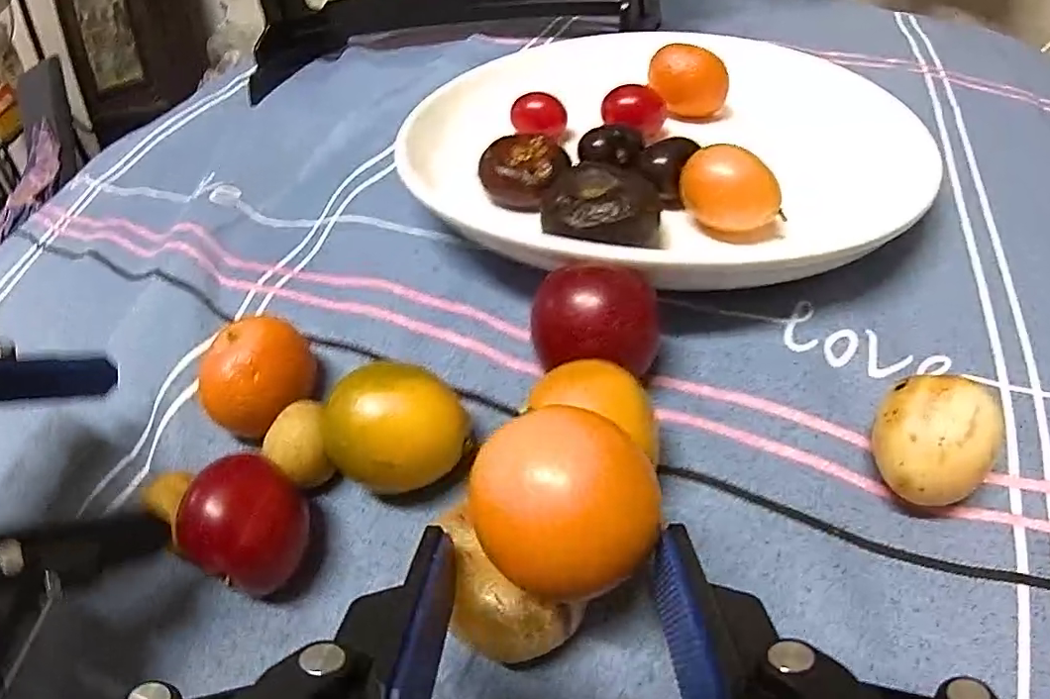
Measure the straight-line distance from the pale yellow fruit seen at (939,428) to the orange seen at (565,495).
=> The pale yellow fruit seen at (939,428) and the orange seen at (565,495) are 102 mm apart.
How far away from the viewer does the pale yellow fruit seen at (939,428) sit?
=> The distance from the camera to the pale yellow fruit seen at (939,428) is 135 mm.
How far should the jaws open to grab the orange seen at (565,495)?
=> In reality, the orange seen at (565,495) is 35 mm wide.
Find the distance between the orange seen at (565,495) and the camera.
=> The camera sees the orange seen at (565,495) at a depth of 104 mm.
